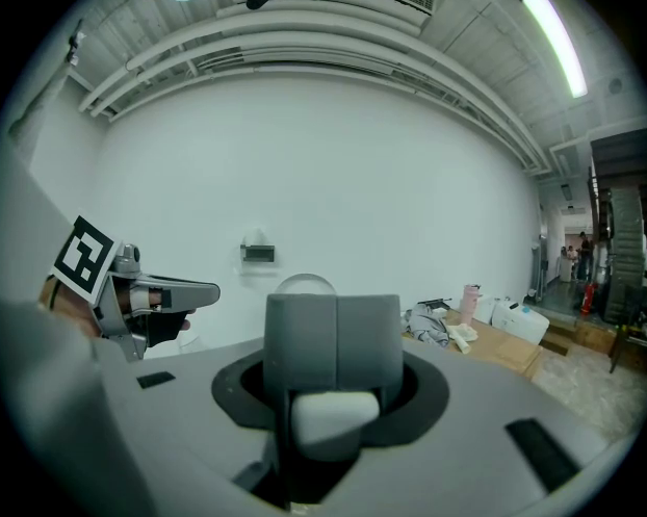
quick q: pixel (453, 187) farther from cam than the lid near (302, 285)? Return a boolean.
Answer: True
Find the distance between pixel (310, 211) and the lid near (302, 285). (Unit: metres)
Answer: 0.443 m.
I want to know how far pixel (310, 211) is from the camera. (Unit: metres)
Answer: 0.917 m.
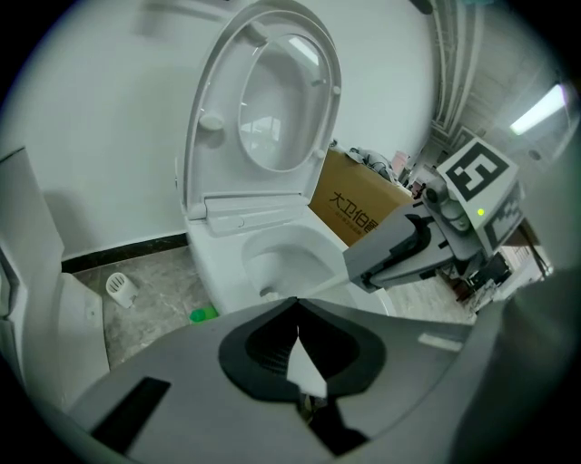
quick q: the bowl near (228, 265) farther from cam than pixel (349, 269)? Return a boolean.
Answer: True
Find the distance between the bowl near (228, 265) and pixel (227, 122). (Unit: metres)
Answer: 0.247 m.
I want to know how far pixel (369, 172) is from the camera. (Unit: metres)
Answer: 0.596 m.
